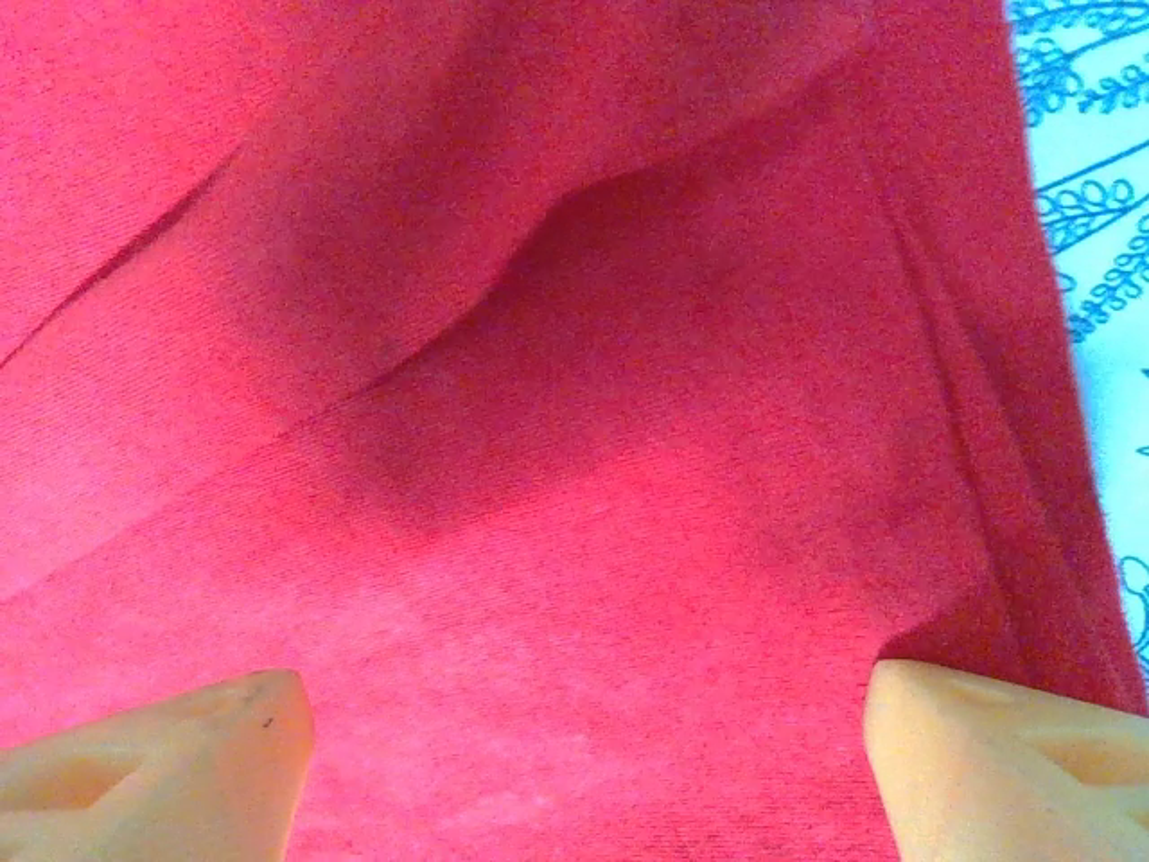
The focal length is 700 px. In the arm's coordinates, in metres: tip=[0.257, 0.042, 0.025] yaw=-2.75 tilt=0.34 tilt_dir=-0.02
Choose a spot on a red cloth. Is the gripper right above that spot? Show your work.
Red cloth: pixel (629, 541)
Spot straight below the gripper: (610, 651)
Error right in the picture ≈ 0.002 m
Error up in the picture ≈ 0.018 m
Picture right, in the arm's axes = (cos(yaw), sin(yaw)) = (cos(-2.75), sin(-2.75)) = (-0.924, -0.382)
Picture up, in the arm's axes = (-sin(yaw), cos(yaw)) = (0.382, -0.924)
Move = error right × picture right + error up × picture up = 0.002 × (-0.924, -0.382) + 0.018 × (0.382, -0.924) = (0.005, -0.017) m
Goal = tip + move = (0.257, 0.042) + (0.005, -0.017) = (0.262, 0.025) m
Distance to move = √(0.005² + (-0.017)²) = 0.018 m
Lined up (within 0.02 m)? 0.018 < 0.02, so yes
